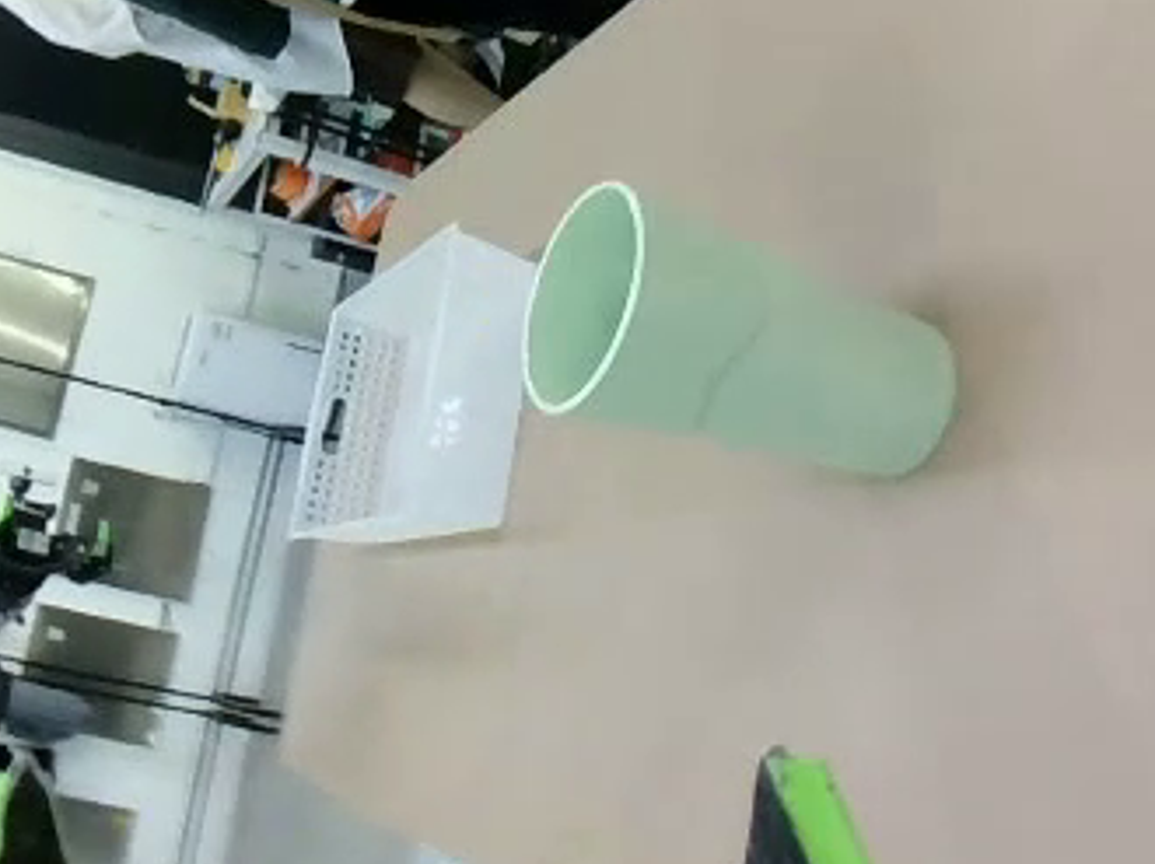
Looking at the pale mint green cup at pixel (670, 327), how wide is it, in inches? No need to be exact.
approximately 3 in
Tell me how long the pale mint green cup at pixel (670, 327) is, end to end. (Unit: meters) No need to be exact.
approximately 0.17 m
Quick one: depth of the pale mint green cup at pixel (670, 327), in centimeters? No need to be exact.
approximately 41 cm
